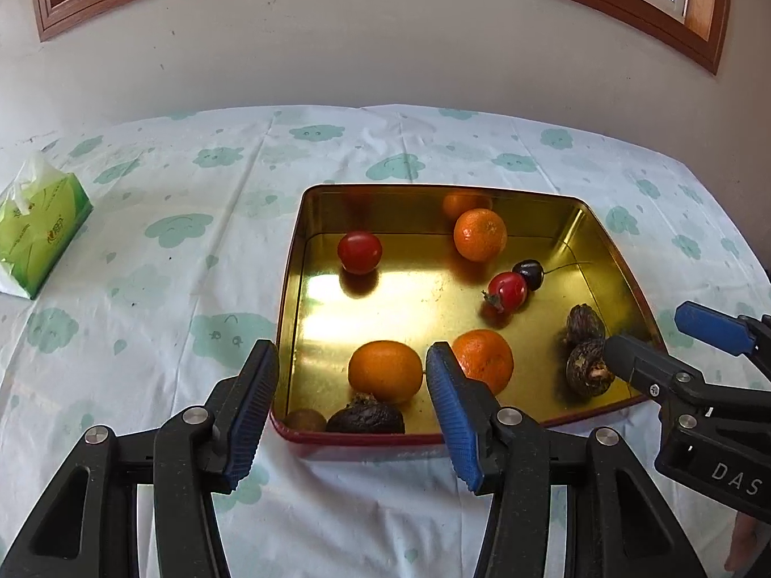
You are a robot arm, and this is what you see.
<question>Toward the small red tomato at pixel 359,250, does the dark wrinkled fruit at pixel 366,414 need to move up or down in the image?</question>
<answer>up</answer>
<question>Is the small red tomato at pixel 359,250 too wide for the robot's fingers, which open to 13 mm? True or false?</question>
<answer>true</answer>
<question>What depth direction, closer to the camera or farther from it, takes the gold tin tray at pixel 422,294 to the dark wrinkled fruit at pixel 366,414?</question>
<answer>closer</answer>
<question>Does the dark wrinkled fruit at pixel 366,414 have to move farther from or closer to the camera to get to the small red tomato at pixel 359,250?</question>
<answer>farther</answer>
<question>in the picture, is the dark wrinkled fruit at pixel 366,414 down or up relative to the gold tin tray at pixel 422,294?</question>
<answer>down</answer>
